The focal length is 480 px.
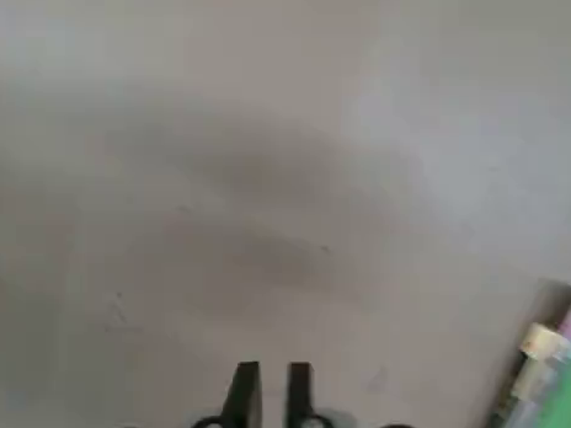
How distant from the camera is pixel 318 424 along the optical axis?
106 mm

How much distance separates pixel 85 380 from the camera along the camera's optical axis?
1.193 ft

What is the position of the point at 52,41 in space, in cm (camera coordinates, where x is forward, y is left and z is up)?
(33.8, 16.3, 12.1)

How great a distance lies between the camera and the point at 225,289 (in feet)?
1.104

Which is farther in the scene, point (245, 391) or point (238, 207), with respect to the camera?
point (238, 207)

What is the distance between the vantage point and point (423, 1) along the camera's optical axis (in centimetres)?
29.4

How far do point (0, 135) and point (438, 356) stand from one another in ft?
1.143

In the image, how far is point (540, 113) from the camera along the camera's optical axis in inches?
11.39

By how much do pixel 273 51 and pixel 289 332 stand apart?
0.191m

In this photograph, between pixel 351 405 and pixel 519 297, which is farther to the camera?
pixel 351 405

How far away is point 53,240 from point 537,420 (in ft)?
1.129

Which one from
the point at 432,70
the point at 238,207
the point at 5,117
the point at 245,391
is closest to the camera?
the point at 245,391

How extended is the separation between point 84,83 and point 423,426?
1.101 ft

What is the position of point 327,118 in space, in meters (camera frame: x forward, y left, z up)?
(0.312, -0.028, 0.063)

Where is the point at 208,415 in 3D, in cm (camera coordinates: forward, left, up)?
(34.9, 5.6, -14.7)

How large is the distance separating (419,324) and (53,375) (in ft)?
0.906

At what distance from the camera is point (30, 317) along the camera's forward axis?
0.366m

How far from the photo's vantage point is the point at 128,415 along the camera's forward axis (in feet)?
1.183

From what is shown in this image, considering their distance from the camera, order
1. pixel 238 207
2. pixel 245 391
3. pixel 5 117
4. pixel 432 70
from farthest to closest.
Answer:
pixel 5 117 → pixel 238 207 → pixel 432 70 → pixel 245 391

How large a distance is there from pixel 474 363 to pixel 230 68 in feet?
0.839

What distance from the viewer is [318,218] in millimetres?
320

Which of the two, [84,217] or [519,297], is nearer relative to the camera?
[519,297]

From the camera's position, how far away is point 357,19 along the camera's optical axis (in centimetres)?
30.2
